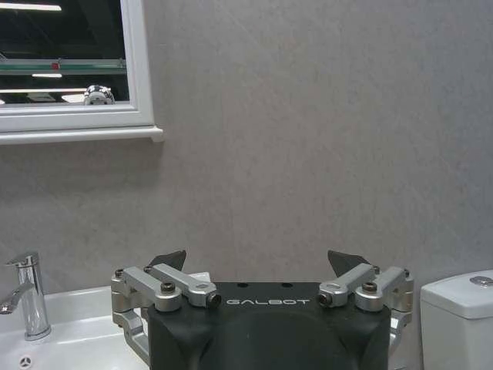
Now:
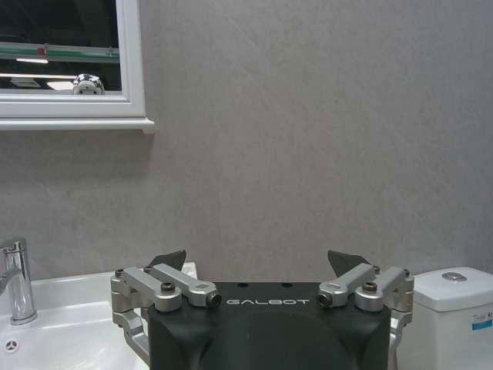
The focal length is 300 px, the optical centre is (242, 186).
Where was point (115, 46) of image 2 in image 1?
[124, 57]
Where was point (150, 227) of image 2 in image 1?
[162, 237]
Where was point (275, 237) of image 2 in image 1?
[291, 244]
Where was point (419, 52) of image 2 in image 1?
[435, 46]
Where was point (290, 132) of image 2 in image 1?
[303, 134]
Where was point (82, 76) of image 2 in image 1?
[92, 88]
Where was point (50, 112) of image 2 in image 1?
[59, 124]
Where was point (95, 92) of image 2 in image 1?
[105, 103]
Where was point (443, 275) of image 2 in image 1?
[471, 279]
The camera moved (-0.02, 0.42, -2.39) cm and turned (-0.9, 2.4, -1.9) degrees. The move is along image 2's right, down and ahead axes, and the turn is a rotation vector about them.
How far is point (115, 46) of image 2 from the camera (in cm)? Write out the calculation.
Same point in image 1: (124, 57)
Lens distortion: small
Without the rotation = (124, 57) rotated by (0.9, -2.4, 1.9) degrees = (113, 45)
Parallax in x = 113 - 115 = -2 px, too small to triangulate
Depth ≈ 71.8 cm
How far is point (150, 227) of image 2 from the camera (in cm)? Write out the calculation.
Same point in image 1: (162, 237)
Lens distortion: small
Without the rotation = (162, 237) rotated by (0.9, -2.4, 1.9) degrees = (147, 230)
Parallax in x = 147 - 150 = -3 px, too small to triangulate
Depth ≈ 81.6 cm
